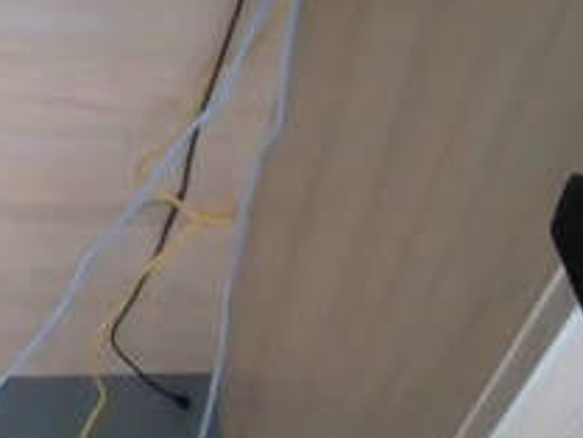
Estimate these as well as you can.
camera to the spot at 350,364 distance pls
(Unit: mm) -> 704mm.
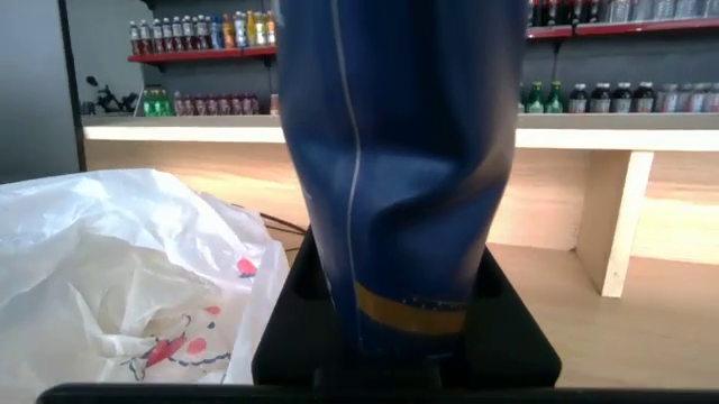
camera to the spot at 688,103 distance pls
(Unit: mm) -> 1296mm.
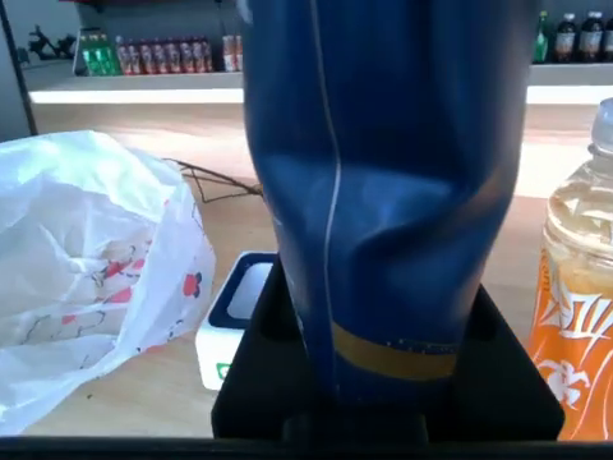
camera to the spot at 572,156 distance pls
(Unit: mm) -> 490mm.
